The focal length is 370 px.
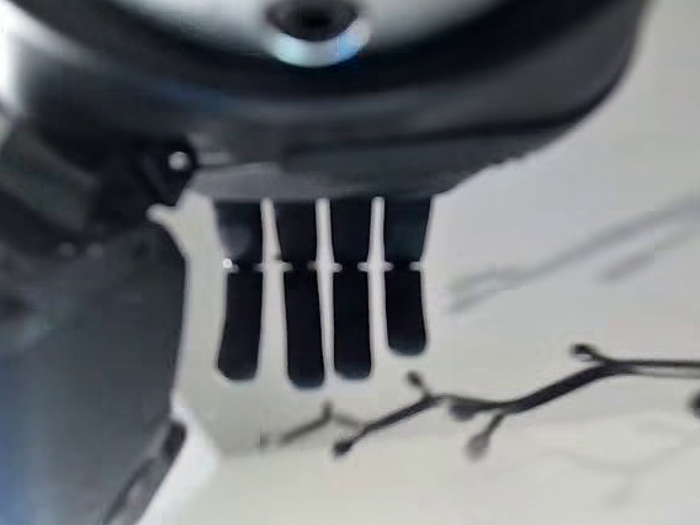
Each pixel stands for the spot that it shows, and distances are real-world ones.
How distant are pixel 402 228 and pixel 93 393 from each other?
86mm

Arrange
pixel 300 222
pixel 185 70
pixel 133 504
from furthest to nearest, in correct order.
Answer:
pixel 300 222 > pixel 133 504 > pixel 185 70

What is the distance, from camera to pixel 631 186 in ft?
1.84

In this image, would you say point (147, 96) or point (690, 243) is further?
point (690, 243)

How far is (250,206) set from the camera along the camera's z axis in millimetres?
123

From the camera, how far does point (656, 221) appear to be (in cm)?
56.3

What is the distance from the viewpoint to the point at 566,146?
1.907ft

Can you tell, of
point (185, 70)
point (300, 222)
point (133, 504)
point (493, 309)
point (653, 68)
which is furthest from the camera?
point (493, 309)

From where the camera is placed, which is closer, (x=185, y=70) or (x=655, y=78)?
(x=185, y=70)

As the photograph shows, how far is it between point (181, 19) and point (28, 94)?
24mm

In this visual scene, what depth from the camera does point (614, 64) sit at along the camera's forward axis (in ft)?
0.18

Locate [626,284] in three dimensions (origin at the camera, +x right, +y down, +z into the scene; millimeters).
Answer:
(441, 36, 609)

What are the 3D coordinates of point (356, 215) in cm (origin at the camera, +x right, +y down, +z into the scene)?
(0.2, -1.5, 12.3)

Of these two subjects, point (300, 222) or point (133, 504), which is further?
point (300, 222)

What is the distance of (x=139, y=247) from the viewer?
0.194ft

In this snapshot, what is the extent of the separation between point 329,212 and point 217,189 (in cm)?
6.0

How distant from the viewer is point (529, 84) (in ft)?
0.18

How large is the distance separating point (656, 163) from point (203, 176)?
66.3cm

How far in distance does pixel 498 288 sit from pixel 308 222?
656mm

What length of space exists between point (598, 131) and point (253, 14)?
2.131 ft

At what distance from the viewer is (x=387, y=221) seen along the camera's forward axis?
11.3 cm

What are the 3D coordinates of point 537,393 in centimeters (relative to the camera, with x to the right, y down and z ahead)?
(23.5, 16.5, 46.7)

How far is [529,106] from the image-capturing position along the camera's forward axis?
56 mm
